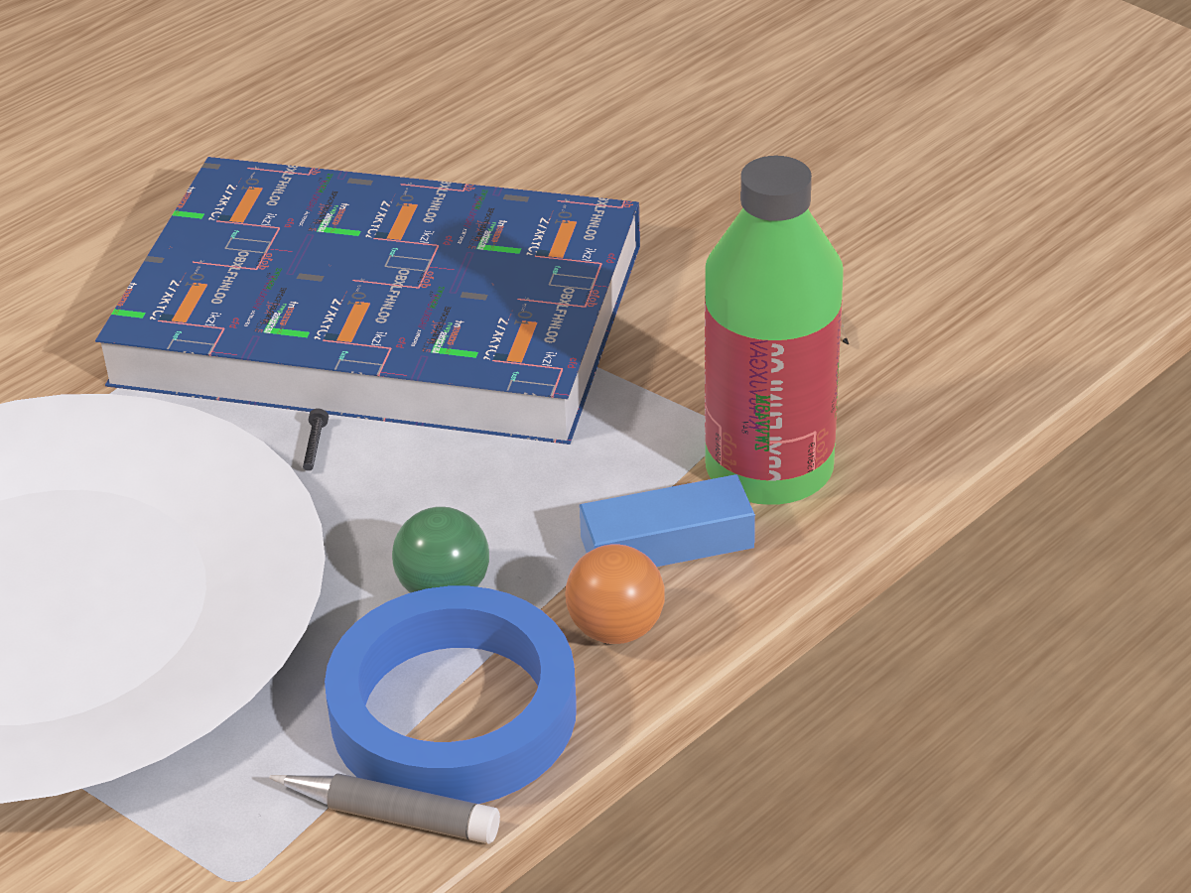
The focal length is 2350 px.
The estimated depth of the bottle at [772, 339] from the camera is 1.02 m.
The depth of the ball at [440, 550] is 1.01 m.
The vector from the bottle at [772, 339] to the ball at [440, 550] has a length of 0.17 m.
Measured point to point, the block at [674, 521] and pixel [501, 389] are 0.12 m apart.
